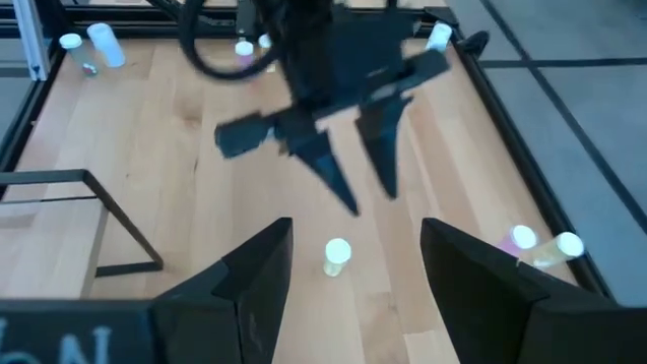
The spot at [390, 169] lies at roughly 25.4 cm from the camera.
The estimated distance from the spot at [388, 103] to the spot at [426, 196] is 26.0 cm.
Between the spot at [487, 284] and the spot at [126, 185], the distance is 47.0 cm.
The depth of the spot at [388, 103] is 23.7 cm.
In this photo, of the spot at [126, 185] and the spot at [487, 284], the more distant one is the spot at [126, 185].
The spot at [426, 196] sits 46.5 cm from the camera.
